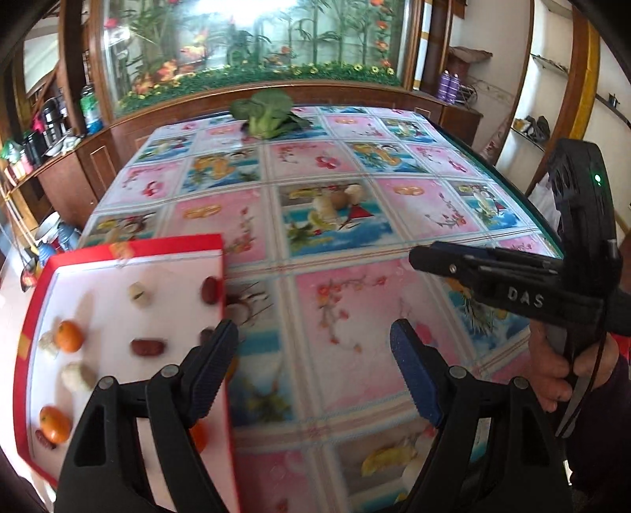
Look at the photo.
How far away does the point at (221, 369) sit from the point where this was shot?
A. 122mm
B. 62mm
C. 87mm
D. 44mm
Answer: C
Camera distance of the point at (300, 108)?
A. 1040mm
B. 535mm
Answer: B
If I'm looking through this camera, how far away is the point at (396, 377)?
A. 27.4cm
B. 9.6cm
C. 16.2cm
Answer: C
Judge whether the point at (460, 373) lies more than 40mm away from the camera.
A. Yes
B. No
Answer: A
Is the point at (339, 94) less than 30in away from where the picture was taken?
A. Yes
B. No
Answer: B
